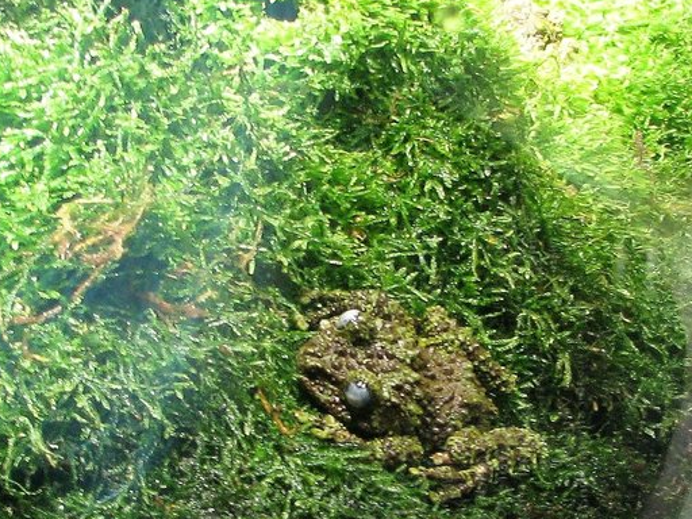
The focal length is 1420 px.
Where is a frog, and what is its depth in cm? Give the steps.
Location: (411, 392)
Edges: (303, 306), (527, 471)
Size in the image = √((527 − 303)² + (471 − 306)²) = 278 px
Real size ≈ 7.7 cm
Depth = focal length × real size ÷ size in the image = 1420 × 7.7 ÷ 278 = 39.3 cm
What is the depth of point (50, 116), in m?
0.380
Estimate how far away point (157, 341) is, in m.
0.377
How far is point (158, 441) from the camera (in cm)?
37.7
